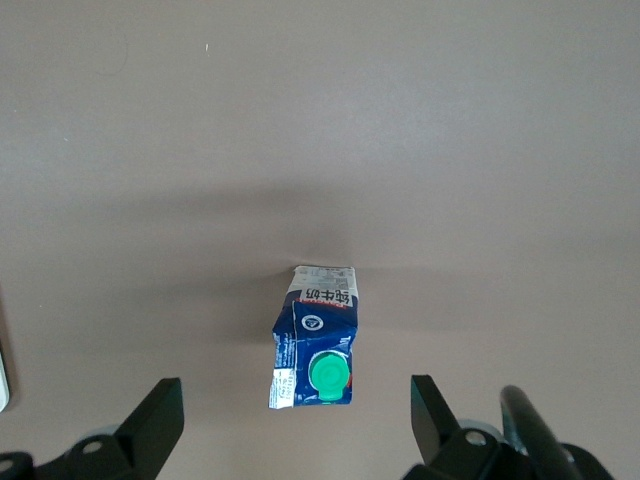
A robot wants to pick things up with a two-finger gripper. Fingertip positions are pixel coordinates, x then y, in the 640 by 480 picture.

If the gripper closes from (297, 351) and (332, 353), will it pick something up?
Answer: No

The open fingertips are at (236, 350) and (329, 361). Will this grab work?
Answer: No

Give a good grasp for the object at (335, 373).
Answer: [[264, 349], [364, 355]]

